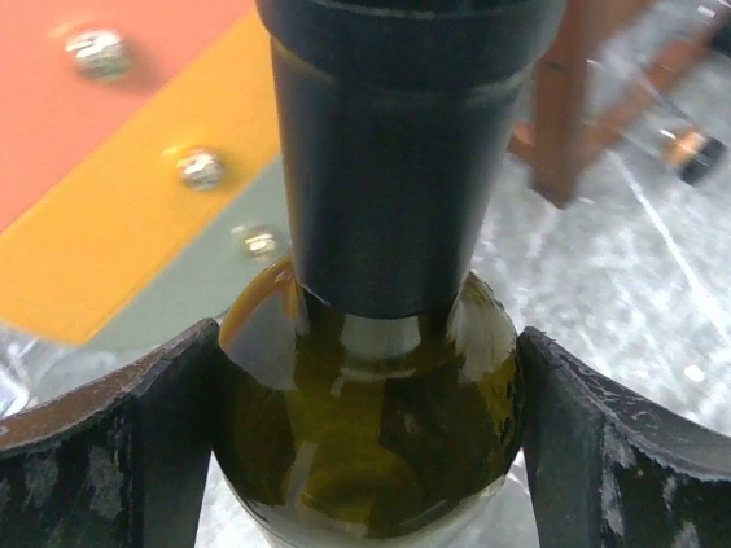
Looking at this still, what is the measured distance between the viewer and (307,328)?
0.336ft

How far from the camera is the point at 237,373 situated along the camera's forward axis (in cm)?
11.5

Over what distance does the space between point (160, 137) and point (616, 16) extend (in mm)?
229

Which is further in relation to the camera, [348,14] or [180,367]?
[180,367]

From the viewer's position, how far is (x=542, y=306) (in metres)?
0.348

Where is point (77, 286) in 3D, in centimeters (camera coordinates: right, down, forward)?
(-14.0, 0.6, 27.9)

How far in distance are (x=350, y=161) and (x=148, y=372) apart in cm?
6.3

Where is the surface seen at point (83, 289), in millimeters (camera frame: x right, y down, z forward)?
(-138, 8, 282)

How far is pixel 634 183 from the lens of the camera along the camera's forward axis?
368 mm

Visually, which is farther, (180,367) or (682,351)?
(682,351)

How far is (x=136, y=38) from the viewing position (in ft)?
0.776

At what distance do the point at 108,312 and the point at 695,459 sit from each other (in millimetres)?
295

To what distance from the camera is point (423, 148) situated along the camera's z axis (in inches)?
2.59

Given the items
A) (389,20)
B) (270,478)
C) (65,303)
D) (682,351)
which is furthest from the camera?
(682,351)

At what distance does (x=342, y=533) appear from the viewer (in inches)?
4.08

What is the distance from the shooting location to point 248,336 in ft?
0.379

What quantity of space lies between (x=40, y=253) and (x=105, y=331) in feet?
0.215

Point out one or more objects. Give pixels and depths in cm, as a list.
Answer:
- tilted wine bottle (388, 189): 7.1 cm
